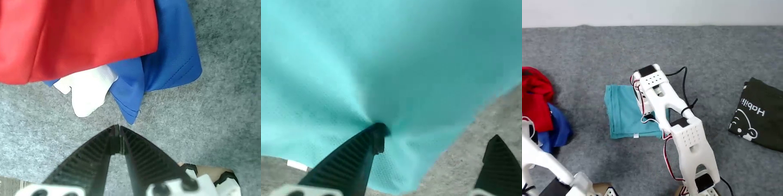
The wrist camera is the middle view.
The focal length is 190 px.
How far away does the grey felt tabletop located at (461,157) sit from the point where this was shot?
About 15.5 cm.
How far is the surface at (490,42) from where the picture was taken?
About 9.2 cm.
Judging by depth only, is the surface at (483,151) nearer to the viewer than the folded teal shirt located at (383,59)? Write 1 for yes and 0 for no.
0
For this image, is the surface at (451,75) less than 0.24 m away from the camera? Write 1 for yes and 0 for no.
1
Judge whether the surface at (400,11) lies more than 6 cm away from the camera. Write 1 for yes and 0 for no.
1
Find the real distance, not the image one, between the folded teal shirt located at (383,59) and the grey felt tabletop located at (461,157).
About 10.5 cm.
